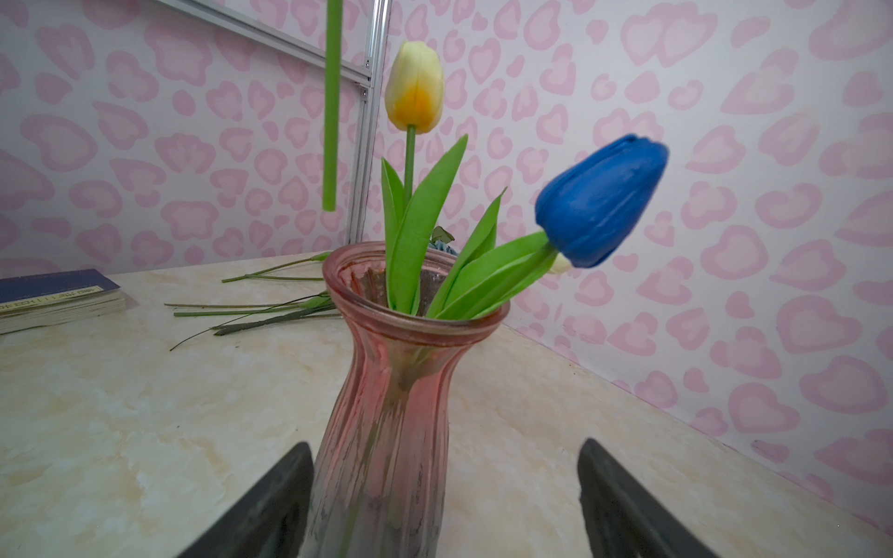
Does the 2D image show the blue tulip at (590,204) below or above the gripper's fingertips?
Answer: Above.
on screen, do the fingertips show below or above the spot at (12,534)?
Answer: Above.
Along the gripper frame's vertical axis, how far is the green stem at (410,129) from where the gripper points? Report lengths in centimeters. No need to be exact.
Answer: 8 centimeters up.
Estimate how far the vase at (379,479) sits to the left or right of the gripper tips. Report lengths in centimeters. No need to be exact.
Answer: 3 centimeters left.
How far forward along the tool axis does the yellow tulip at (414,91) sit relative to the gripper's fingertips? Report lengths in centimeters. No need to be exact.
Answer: 13 centimeters.
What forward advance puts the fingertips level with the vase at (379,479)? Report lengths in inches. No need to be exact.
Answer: 2 inches.
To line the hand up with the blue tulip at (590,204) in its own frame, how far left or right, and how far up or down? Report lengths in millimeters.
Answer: 49 millimeters right / 63 millimeters up.
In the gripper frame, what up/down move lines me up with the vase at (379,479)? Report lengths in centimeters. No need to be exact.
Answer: 8 centimeters down.
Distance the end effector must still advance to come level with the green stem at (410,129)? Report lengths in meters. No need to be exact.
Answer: 0.14 meters.
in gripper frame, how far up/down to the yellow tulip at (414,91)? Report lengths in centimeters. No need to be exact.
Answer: 10 centimeters up.
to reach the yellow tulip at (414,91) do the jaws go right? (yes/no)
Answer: No.
